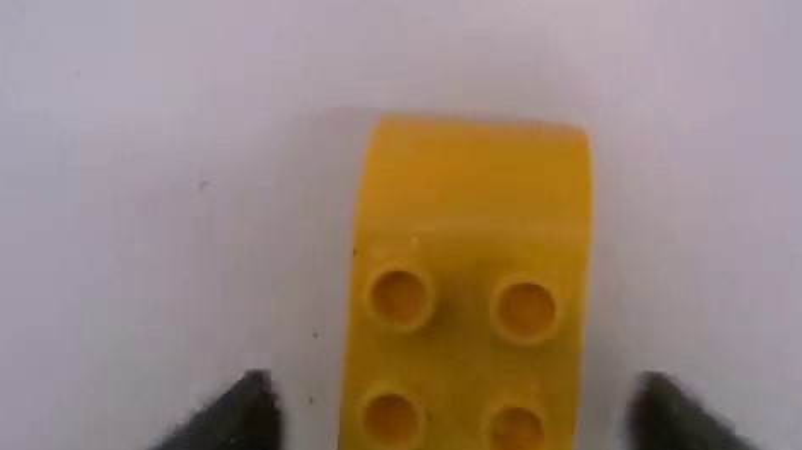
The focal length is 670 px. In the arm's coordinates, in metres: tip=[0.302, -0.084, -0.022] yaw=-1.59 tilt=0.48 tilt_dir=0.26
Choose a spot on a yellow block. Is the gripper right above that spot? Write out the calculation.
Yellow block: pixel (471, 242)
Going straight down, the gripper lands at: (453, 409)
Offset right in the image ≈ 0.005 m
Offset up in the image ≈ 0.025 m
Image right, in the arm's axes = (cos(yaw), sin(yaw)) = (cos(-1.59), sin(-1.59)) = (-0.019, -1.000)
Image up, in the arm's axes = (-sin(yaw), cos(yaw)) = (1.000, -0.019)
Move = offset right × image right + offset up × image up = 0.005 × (-0.019, -1.000) + 0.025 × (1.000, -0.019) = (0.025, -0.005) m
Goal = tip + move = (0.302, -0.084) + (0.025, -0.005) = (0.327, -0.089) m
Distance to move = √(0.025² + (-0.005)²) = 0.025 m
Lined up (within 0.02 m)? 0.025 ≥ 0.02, so no
